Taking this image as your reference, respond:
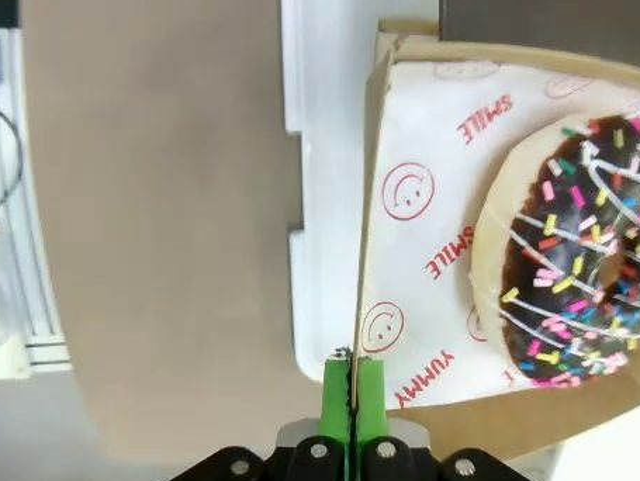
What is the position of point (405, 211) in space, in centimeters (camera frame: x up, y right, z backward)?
(0.8, 2.5, -14.7)

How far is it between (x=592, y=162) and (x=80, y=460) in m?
1.885

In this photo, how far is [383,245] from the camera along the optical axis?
0.487 ft

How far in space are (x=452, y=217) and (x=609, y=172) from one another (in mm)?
50

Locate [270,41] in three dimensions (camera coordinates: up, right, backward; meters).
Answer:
(0.189, -0.047, -0.461)

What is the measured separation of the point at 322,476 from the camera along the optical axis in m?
0.097

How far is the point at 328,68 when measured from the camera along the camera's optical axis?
0.475 metres

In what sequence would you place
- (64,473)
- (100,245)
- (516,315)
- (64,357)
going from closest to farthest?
(516,315)
(100,245)
(64,357)
(64,473)

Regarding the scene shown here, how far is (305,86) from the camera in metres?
0.475

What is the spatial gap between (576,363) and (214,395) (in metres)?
0.493

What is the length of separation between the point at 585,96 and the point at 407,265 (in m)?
0.081

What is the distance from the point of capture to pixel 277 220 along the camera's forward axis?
52.2 centimetres

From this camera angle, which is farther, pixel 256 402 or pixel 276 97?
pixel 256 402

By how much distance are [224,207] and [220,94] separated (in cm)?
11.2

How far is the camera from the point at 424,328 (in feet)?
0.536

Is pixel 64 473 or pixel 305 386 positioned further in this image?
pixel 64 473

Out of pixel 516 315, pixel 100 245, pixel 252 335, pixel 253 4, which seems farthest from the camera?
pixel 252 335

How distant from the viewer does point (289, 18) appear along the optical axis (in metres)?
0.434

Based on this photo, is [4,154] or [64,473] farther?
[64,473]

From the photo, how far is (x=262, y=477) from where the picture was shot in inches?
3.86

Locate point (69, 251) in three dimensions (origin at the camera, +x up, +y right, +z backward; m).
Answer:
(-0.010, -0.257, -0.482)

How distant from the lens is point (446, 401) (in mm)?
178

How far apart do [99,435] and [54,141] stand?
35.6cm
